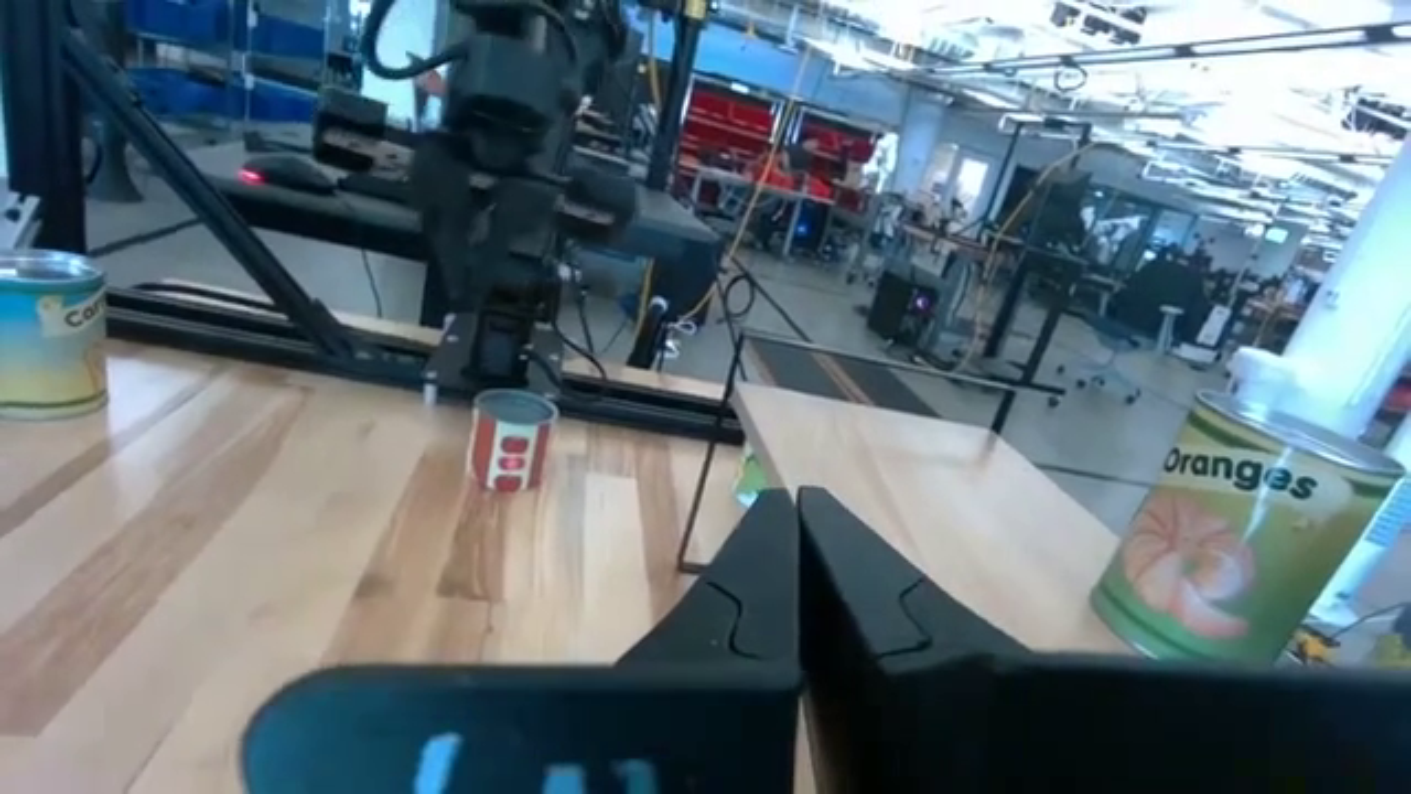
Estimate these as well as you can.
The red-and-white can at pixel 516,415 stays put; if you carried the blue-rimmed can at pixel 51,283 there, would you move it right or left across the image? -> Right
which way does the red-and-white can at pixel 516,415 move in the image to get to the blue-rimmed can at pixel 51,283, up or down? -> Up
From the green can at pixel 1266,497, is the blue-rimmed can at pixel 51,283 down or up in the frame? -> Up
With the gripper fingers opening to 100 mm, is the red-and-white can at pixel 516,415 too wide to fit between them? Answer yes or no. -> No
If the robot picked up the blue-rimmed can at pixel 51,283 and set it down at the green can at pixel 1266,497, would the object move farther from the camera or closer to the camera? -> Closer
